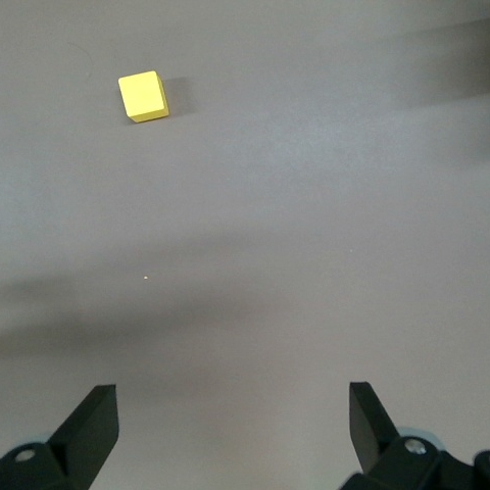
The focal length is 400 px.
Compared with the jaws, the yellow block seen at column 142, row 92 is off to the left.
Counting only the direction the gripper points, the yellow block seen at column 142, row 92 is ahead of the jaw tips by 368 mm.
